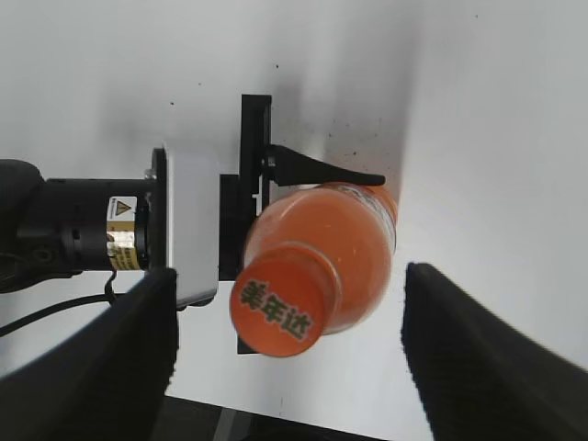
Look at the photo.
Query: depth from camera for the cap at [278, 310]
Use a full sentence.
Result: In camera coordinates, the cap at [278, 310] has a depth of 125 mm.
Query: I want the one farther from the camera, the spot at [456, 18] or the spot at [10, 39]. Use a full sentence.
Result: Of the spot at [456, 18] and the spot at [10, 39], the one farther from the camera is the spot at [10, 39].
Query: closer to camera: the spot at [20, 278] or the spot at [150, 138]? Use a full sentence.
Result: Of the spot at [20, 278] and the spot at [150, 138], the shallower in depth is the spot at [20, 278].
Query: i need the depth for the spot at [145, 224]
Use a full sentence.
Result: In this image, the depth of the spot at [145, 224] is roughly 253 mm.
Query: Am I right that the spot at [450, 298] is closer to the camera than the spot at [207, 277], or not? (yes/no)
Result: yes
